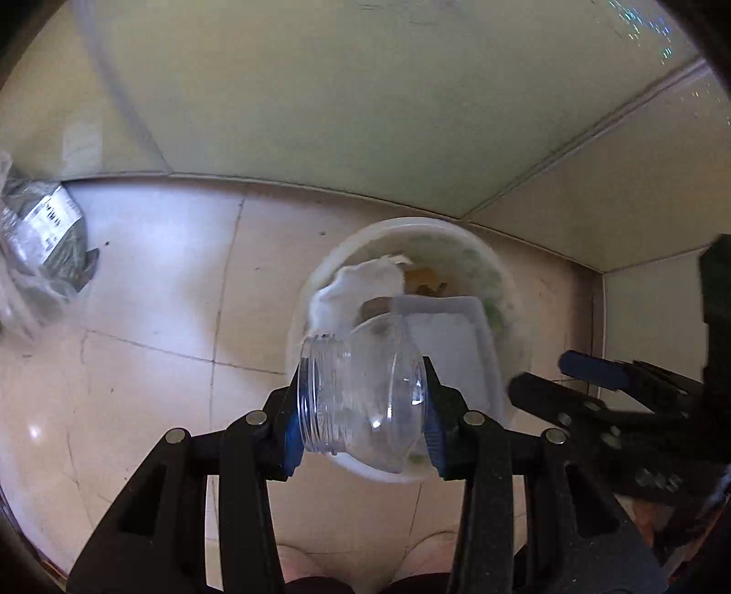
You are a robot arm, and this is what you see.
The estimated depth of pixel [176, 421] from the camera is 10.5 in.
From where the picture was taken, the round white bin at [511, 292] is about 7.5 in away.
Of pixel [326, 230] and pixel [544, 96], the one in front from the camera's view is pixel [544, 96].
The z-distance from the camera to pixel [452, 176] is 9.7 in.
As for pixel [414, 235] and pixel [384, 456], the farther away is pixel [414, 235].
From where the picture was taken, pixel [309, 473] is about 11.3 in away.
The real-world distance between the round white bin at [511, 292] and pixel [176, 421] is approximately 15.3 in.
